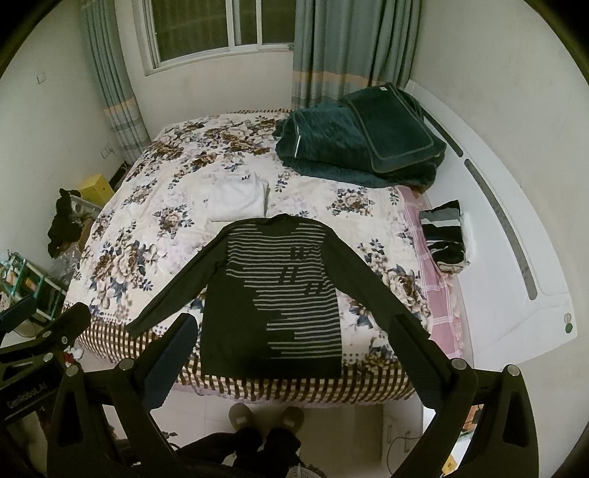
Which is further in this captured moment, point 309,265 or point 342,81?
point 342,81

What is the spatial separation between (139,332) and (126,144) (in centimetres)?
216.4

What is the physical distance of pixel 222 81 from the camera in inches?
58.03

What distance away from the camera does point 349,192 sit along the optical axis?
41.48 inches

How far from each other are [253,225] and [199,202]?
0.31m

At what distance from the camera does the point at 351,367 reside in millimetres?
642

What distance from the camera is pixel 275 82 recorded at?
150.4 cm

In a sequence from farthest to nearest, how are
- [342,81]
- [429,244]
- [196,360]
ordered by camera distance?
[342,81] → [429,244] → [196,360]

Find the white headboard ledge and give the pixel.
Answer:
[515,257]

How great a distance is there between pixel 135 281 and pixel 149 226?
0.28 metres

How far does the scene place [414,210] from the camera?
1.01 m

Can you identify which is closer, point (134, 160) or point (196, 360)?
point (196, 360)

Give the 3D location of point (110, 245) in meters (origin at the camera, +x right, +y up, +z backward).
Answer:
(-0.894, 0.027, -0.854)

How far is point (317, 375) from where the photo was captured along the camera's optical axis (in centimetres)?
62.9

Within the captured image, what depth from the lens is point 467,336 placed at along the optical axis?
0.71 m

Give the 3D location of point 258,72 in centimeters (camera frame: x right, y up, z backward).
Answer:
(-27.6, 146.1, -143.1)

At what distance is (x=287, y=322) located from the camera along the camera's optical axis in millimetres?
715

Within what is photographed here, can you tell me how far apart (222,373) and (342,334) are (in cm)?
40.7
